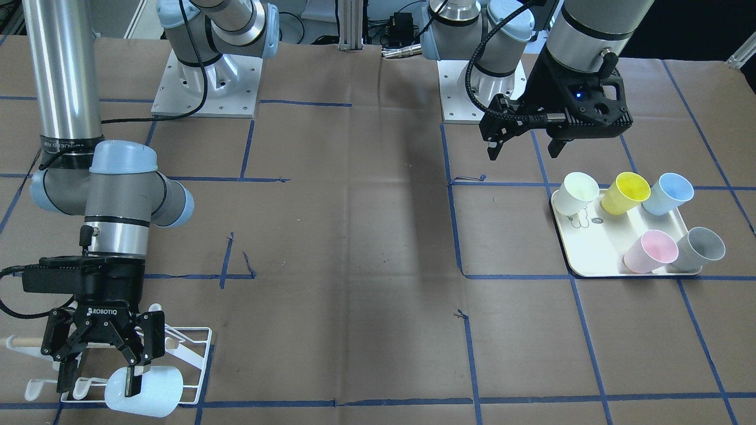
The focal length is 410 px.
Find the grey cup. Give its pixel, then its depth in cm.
(699, 246), 88.0 cm
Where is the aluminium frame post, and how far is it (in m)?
(350, 12), 1.090 m
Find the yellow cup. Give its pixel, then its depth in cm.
(628, 190), 93.7 cm
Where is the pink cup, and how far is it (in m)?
(655, 249), 0.873 m
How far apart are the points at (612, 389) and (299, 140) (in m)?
0.86
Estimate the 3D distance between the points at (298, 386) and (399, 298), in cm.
25.1
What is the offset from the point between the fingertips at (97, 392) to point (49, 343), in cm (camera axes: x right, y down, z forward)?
-6.4, -5.9, 0.7
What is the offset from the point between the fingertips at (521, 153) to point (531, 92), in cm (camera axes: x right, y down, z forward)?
-2.6, -5.6, -11.1
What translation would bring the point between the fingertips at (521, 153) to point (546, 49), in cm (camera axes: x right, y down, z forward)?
-2.4, -9.1, -14.7
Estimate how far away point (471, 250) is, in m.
0.90
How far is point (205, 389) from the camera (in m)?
0.74
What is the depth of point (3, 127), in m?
1.00
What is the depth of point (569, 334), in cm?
81.6
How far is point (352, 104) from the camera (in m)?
1.09
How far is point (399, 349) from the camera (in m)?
0.79
